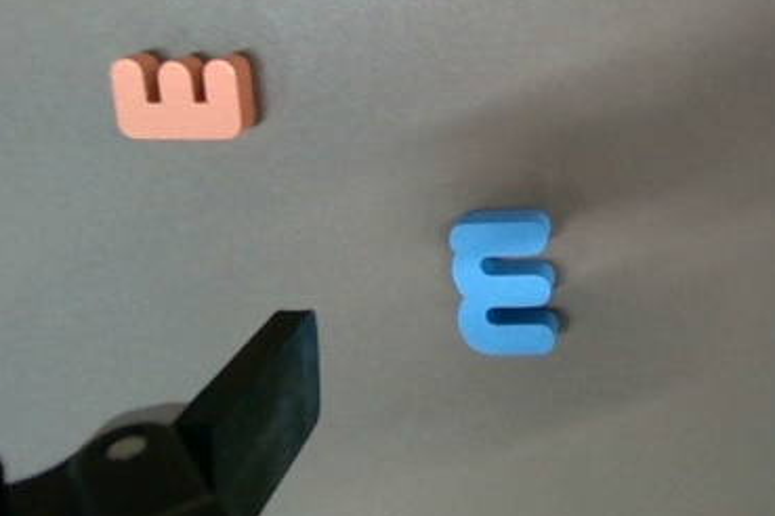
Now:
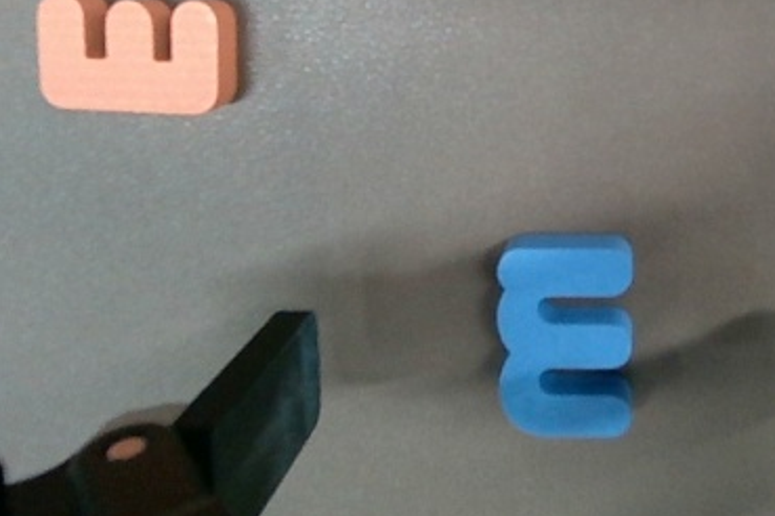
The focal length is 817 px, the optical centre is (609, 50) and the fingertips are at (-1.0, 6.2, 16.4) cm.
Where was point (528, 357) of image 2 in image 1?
[476, 300]
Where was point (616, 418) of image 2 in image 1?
[545, 340]
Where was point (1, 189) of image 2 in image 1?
[97, 194]
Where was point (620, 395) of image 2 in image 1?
[548, 324]
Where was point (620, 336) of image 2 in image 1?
[542, 283]
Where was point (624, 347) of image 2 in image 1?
[545, 291]
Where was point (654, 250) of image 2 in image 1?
[579, 207]
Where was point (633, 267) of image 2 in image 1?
[549, 234]
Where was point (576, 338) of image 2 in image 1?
[511, 285]
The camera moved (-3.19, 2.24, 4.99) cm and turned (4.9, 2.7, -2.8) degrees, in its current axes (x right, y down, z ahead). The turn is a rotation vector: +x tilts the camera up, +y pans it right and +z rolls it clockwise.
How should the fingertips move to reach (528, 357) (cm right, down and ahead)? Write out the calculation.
Match in image 1: (476, 300)
Lens distortion: small
Corrected for the turn = (476, 300) rotated by (-4.9, -2.7, 2.8) degrees = (417, 373)
Parallax in x = 417 - 528 = -111 px
Pixels from centre = 417 - 609 = -192 px
Depth = (focal length * move right - pixels from centre * move ahead) / parallax = (817 * (-3.19) - (-192) * 4.99) / (-111) = (-2606.23 - (-958.08)) / (-111) = -1648.15 / (-111) = 14.8 cm
Right of the camera = (x - centre x) * depth / focal length = (528 - 609) * 14.8 / 817 = -1.5 cm
Down from the camera = (y - centre y) * depth / focal length = (357 - 50) * 14.8 / 817 = 5.6 cm
From the fingertips = (right, down, depth) - fingertips = (-1.5, 5.6, 14.8) - (-1.0, 6.2, 16.4) = (-0.5, -0.6, -1.6) cm
Between the fingers? yes
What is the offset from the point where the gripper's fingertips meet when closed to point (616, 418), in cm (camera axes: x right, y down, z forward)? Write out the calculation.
Match in image 1: (545, 340)
Lens distortion: small
Corrected for the turn = (545, 340) rotated by (-4.9, -2.7, 2.8) degrees = (487, 419)
Parallax in x = 487 - 616 = -129 px
Pixels from centre = 487 - 609 = -122 px
Depth = (focal length * move right - pixels from centre * move ahead) / parallax = (817 * (-3.19) - (-122) * 4.99) / (-129) = (-2606.23 - (-608.78)) / (-129) = -1997.45 / (-129) = 15.5 cm
Right of the camera = (x - centre x) * depth / focal length = (616 - 609) * 15.5 / 817 = 0.1 cm
Down from the camera = (y - centre y) * depth / focal length = (418 - 50) * 15.5 / 817 = 7.0 cm
From the fingertips = (right, down, depth) - fingertips = (0.1, 7.0, 15.5) - (-1.0, 6.2, 16.4) = (1.1, 0.8, -0.9) cm
Between the fingers? yes
